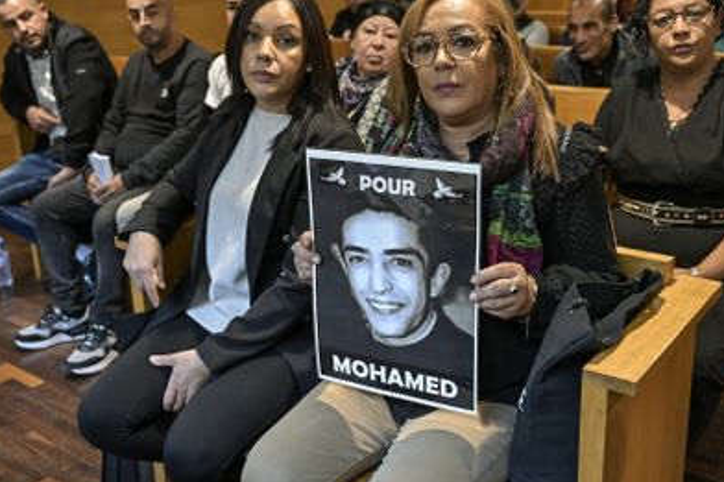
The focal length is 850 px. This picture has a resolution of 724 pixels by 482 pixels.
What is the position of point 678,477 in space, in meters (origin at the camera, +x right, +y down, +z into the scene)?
(0.58, 0.43, 1.52)

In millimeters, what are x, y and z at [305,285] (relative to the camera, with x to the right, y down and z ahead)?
(-106, 84, 1626)

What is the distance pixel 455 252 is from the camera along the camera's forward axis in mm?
1269

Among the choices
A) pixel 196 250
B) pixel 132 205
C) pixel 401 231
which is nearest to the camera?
pixel 401 231

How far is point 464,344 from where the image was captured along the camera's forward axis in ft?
4.29

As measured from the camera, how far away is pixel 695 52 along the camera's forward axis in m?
1.89

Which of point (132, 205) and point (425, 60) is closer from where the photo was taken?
point (425, 60)

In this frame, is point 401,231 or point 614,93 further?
point 614,93

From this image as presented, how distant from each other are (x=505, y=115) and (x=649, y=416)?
1.80 ft

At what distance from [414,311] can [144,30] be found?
222 centimetres

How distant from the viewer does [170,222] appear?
1.99m

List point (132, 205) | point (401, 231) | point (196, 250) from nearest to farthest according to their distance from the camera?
point (401, 231), point (196, 250), point (132, 205)

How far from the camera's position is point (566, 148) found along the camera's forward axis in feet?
4.63

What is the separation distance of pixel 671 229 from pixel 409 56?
85 centimetres

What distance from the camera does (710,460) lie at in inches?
89.0

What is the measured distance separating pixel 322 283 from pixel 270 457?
308mm

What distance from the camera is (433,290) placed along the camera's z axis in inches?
51.5

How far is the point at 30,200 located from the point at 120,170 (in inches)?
21.7

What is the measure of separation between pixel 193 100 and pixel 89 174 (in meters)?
0.48

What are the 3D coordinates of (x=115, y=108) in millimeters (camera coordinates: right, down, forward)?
(-953, -517, 3343)

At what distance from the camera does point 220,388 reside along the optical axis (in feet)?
5.43

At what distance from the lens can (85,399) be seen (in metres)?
1.79

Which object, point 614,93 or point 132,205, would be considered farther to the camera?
point 132,205
